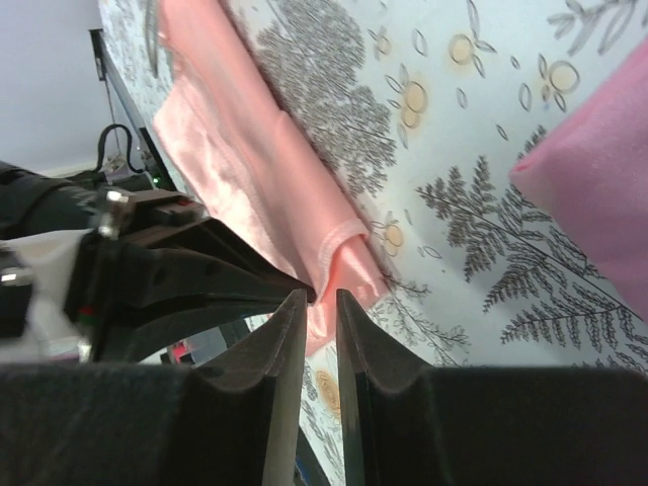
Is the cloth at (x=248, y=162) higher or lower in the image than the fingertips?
higher

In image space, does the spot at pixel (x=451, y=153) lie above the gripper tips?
yes

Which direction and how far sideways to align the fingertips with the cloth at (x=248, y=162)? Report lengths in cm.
5.0 left

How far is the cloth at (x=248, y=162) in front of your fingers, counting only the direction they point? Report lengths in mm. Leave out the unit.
133

